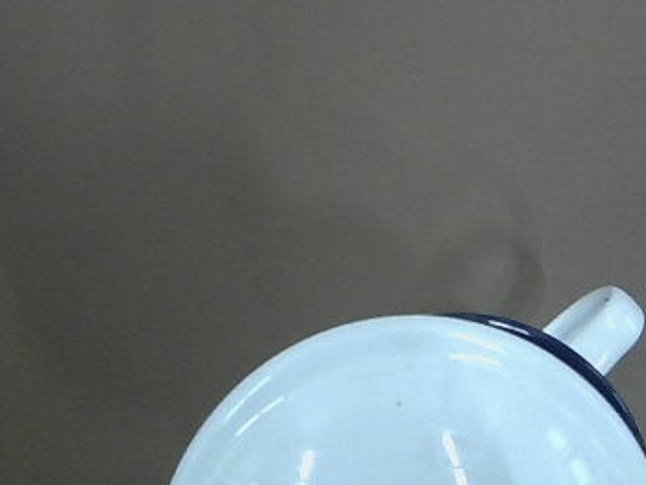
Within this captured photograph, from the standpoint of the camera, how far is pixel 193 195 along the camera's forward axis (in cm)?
35.4

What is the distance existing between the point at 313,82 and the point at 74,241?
11.7 centimetres

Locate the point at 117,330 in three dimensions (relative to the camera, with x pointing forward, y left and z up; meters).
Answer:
(0.356, 0.083, -0.035)

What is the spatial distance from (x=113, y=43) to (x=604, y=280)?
0.731 feet

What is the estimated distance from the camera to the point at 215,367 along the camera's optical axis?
35.3 centimetres

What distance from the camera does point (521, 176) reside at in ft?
1.14

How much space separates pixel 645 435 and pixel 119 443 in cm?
21.0

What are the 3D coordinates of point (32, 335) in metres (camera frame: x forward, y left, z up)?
(0.358, 0.117, -0.037)

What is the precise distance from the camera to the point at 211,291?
0.35 metres

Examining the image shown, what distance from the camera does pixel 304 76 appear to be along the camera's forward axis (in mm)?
352

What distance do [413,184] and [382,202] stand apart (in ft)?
0.05

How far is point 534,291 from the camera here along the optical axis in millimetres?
345

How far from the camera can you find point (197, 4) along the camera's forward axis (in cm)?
35.5

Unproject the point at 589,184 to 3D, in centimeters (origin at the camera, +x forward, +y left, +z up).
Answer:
(34.4, -10.8, 2.4)

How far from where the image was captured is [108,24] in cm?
35.7

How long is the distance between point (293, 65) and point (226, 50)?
0.093ft

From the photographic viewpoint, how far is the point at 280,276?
352 millimetres

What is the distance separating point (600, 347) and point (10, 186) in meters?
0.24
